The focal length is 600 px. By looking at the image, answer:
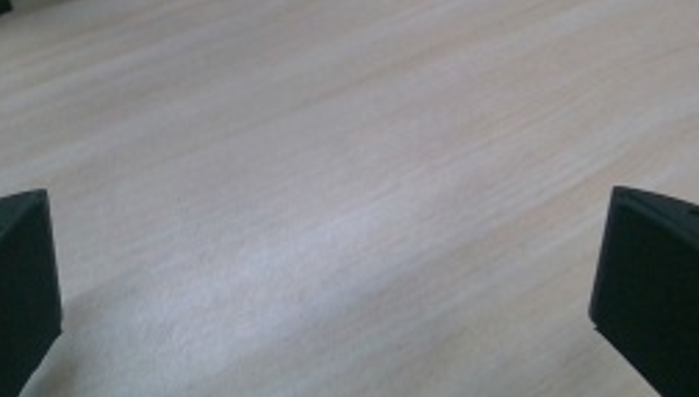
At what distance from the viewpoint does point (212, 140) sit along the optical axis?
13.2 cm

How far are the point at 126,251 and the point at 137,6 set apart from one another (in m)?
0.07

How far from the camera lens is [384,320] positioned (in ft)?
0.40

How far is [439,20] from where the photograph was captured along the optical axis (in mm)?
166

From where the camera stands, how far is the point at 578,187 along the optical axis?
0.15 m

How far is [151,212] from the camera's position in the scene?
121 mm

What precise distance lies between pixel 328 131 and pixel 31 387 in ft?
0.27

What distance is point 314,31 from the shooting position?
154 millimetres

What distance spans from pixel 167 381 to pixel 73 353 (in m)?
0.02

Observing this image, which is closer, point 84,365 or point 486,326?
point 84,365

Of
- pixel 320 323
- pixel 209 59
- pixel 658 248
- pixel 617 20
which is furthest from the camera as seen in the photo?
pixel 617 20

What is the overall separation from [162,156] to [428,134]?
63mm

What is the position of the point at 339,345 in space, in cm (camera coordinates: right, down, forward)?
(-0.2, 2.8, 11.8)

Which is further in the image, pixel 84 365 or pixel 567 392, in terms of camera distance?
pixel 567 392

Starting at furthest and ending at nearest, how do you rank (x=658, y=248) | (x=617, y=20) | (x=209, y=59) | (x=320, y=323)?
(x=617, y=20)
(x=209, y=59)
(x=320, y=323)
(x=658, y=248)

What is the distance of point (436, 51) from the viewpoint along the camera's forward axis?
16.0 cm

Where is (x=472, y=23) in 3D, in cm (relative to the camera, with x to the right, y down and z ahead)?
(3.3, -4.8, 16.9)

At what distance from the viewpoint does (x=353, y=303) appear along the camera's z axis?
12.3 centimetres

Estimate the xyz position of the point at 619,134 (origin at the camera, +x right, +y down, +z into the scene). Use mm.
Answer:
(67, -16, 161)

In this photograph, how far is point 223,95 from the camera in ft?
0.45

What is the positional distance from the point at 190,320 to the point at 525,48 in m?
0.12

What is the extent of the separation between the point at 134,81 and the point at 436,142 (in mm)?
73
